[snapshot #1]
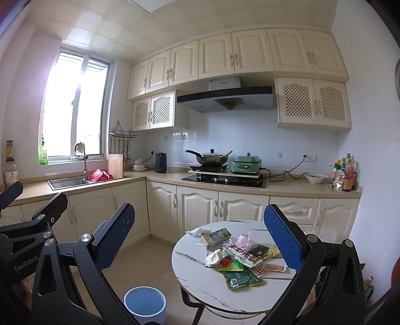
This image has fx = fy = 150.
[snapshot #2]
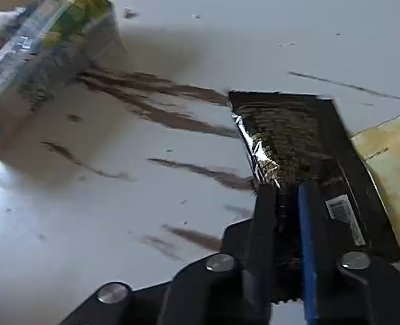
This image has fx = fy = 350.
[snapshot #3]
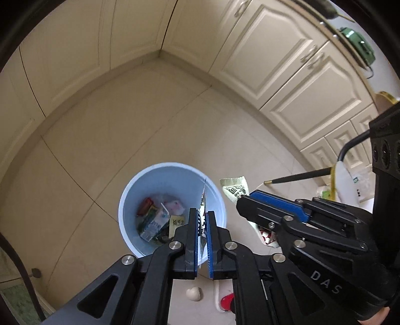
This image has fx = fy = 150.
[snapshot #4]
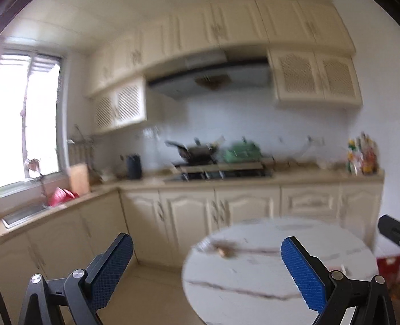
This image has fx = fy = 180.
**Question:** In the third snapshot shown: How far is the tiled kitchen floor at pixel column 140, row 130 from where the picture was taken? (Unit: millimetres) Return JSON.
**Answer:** {"estimate_mm": 685}

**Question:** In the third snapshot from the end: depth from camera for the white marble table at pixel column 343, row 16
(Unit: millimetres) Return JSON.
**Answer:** {"estimate_mm": 197}

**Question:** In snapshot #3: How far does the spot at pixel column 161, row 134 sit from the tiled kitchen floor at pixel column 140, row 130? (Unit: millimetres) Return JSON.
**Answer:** {"estimate_mm": 103}

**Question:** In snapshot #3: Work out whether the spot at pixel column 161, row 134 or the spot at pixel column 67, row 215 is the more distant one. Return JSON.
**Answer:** {"estimate": "spot at pixel column 161, row 134"}

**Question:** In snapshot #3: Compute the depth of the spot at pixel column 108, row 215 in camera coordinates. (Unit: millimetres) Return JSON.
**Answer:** {"estimate_mm": 513}

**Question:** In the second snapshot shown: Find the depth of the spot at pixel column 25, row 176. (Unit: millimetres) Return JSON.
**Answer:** {"estimate_mm": 186}

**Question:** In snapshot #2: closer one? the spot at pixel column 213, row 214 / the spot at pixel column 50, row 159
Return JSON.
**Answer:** {"estimate": "spot at pixel column 213, row 214"}

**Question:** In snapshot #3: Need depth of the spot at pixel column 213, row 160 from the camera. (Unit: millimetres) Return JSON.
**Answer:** {"estimate_mm": 763}

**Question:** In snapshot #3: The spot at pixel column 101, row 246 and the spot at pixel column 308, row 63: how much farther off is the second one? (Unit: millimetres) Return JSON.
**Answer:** {"estimate_mm": 94}

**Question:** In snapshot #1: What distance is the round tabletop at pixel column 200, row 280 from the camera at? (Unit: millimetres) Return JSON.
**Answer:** {"estimate_mm": 362}

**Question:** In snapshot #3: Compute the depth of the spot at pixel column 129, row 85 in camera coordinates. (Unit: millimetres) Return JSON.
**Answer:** {"estimate_mm": 754}

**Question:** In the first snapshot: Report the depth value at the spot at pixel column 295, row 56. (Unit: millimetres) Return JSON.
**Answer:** {"estimate_mm": 923}

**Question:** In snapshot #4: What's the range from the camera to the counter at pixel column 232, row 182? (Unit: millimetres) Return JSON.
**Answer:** {"estimate_mm": 1186}

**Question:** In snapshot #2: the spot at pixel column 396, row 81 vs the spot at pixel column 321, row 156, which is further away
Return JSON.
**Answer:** {"estimate": "spot at pixel column 396, row 81"}

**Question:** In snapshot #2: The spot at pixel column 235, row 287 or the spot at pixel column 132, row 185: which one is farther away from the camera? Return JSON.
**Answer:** {"estimate": "spot at pixel column 132, row 185"}

